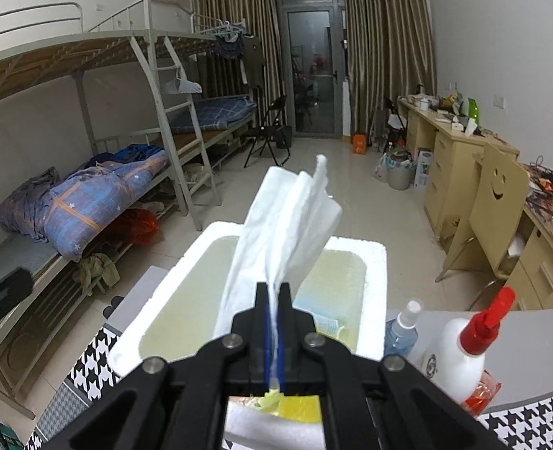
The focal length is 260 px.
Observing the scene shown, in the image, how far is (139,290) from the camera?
1.291 ft

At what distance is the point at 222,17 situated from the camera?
2693 mm

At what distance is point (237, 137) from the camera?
3.08 metres

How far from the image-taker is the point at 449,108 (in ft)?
6.19

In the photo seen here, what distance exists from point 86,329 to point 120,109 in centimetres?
214.3

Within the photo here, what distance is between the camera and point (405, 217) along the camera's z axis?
1809mm

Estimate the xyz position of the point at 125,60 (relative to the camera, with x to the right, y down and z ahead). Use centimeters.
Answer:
(-148.9, -163.4, 182.2)

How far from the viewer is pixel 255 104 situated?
3.17 metres

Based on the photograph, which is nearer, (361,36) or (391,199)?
(391,199)

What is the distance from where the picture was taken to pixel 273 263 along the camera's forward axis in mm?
125

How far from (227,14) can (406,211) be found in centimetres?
341.4

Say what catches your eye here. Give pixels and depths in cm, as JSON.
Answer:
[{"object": "foam box", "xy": [376, 307], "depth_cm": 16.1}]

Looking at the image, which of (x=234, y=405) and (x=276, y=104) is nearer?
(x=234, y=405)

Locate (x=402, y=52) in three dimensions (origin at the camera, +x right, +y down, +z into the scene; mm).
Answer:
(1620, -2184, 2426)

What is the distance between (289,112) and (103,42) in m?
2.78

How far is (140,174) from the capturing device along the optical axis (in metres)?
1.41

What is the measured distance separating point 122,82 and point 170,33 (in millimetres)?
1028

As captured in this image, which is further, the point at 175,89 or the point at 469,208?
the point at 175,89
